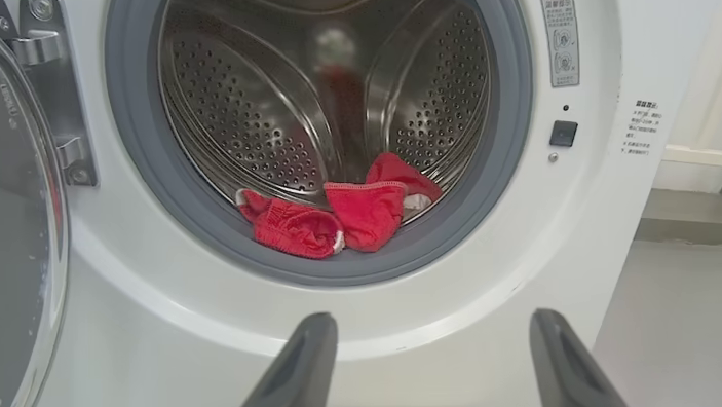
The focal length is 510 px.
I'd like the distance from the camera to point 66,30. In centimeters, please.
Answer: About 38.0 centimeters
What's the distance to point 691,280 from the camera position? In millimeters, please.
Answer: About 1124 millimeters
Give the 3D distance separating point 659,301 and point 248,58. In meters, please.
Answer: About 0.965 meters
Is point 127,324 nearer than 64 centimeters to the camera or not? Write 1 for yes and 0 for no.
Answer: 1
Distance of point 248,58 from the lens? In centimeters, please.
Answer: About 74.0 centimeters
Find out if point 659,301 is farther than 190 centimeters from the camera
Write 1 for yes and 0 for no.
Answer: 0
